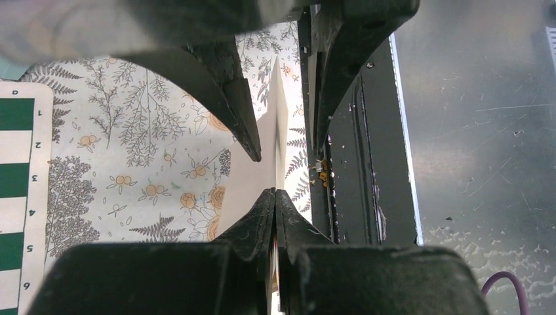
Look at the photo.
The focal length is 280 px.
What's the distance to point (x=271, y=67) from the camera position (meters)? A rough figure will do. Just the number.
0.39
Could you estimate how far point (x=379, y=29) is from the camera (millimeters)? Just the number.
86
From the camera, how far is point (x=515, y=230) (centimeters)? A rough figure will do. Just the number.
43
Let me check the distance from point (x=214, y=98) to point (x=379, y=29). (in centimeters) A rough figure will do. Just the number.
7
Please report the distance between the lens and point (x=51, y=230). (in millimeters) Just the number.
301
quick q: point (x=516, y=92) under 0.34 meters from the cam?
no
